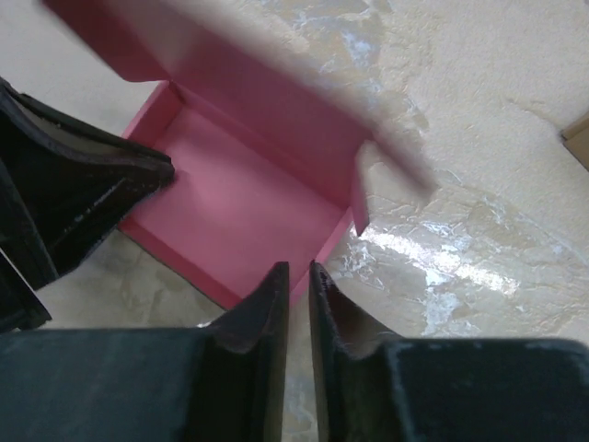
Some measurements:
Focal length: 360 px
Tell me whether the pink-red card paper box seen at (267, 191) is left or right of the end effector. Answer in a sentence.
Measured against the claw, the pink-red card paper box seen at (267, 191) lies left.
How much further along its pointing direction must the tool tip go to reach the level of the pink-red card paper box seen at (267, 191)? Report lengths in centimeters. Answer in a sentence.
Moving straight along its axis, the tool tip reaches the level of the pink-red card paper box seen at (267, 191) after 6.8 centimeters.
